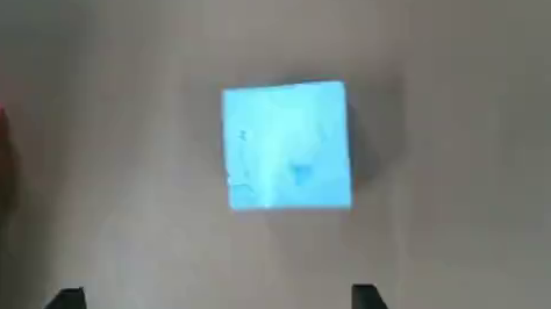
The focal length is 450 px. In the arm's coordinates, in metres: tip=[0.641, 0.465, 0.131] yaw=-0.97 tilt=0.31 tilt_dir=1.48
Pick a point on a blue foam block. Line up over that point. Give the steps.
Blue foam block: at (287, 145)
Where the gripper would land: (283, 237)
Offset right in the image ≈ 0.013 m
Offset up in the image ≈ 0.053 m
Image right, in the arm's axes = (cos(yaw), sin(yaw)) = (cos(-0.97), sin(-0.97)) = (0.565, -0.825)
Image up, in the arm's axes = (-sin(yaw), cos(yaw)) = (0.825, 0.565)
Move = offset right × image right + offset up × image up = 0.013 × (0.565, -0.825) + 0.053 × (0.825, 0.565) = (0.051, 0.019) m
New position = tip + move = (0.641, 0.465) + (0.051, 0.019) = (0.692, 0.484) m
Distance to move = √(0.051² + 0.019²) = 0.054 m
Lined up before the move (within 0.02 m)? 0.054 ≥ 0.02, so no
